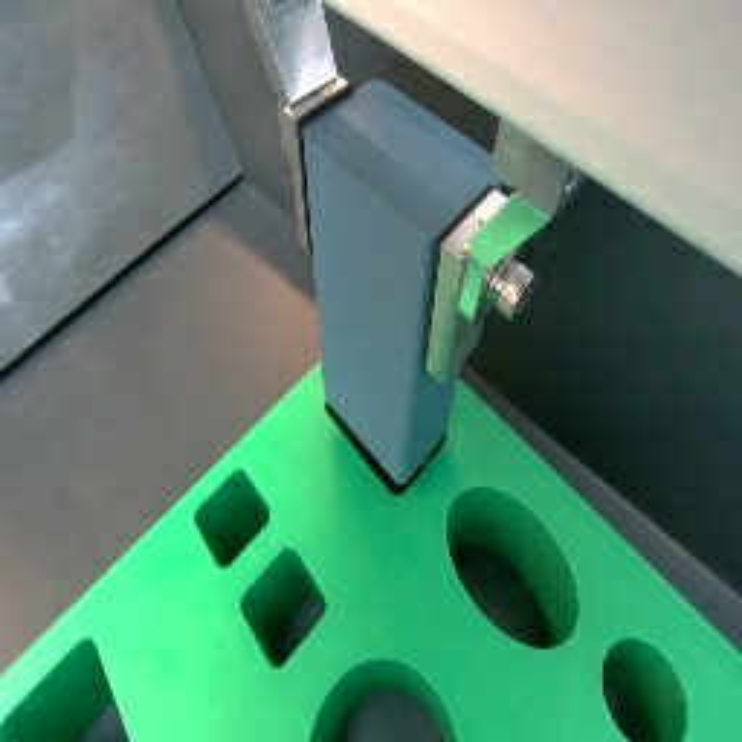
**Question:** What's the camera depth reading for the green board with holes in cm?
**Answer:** 20.5 cm.

